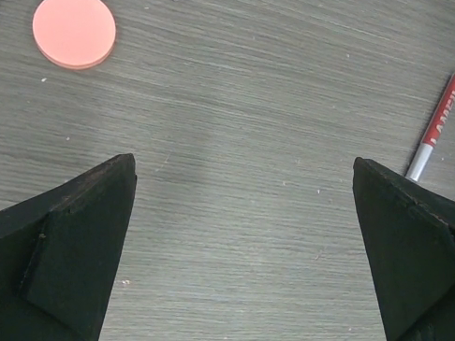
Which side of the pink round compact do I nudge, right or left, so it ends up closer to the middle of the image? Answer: left
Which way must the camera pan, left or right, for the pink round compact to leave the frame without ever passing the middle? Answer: right
